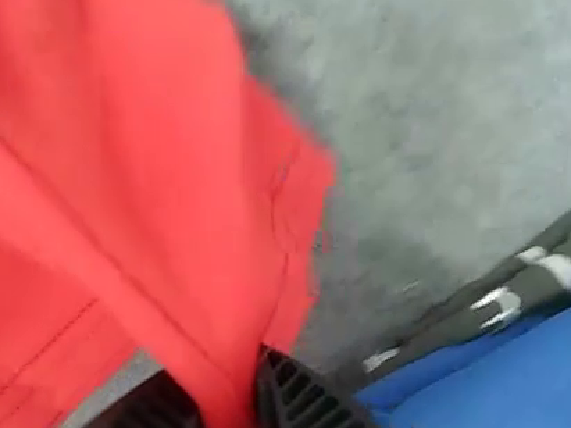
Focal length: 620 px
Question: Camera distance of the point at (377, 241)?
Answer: 23.1 cm.

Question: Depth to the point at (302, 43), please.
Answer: 21.9 cm.

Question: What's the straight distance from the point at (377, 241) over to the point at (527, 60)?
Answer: 9.7 cm.

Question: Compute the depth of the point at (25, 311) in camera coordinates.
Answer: 17.5 cm.

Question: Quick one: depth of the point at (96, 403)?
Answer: 18.1 cm.

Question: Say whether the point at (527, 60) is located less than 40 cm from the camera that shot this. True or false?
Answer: True.

